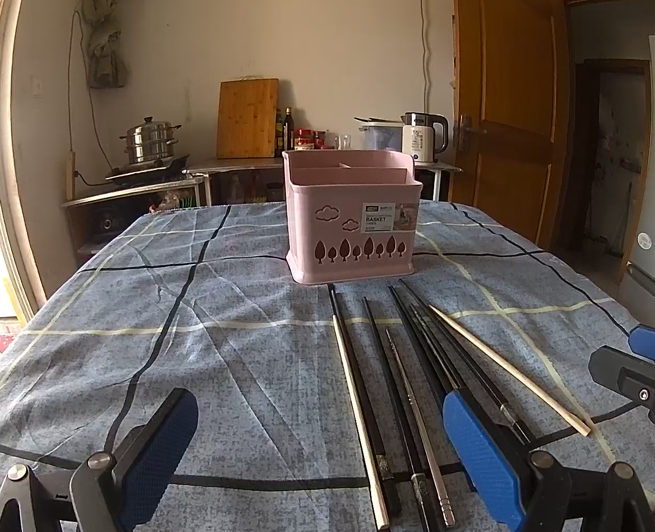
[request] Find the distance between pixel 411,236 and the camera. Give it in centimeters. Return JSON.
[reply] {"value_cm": 37.9}
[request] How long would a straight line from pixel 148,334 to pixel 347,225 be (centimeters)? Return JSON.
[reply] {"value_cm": 23.0}
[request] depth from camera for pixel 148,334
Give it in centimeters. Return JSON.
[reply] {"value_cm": 26.7}
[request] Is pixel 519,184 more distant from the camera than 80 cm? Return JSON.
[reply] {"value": true}
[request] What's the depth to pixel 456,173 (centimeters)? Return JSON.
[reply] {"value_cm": 148.3}
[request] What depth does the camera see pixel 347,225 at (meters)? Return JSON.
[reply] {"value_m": 0.352}
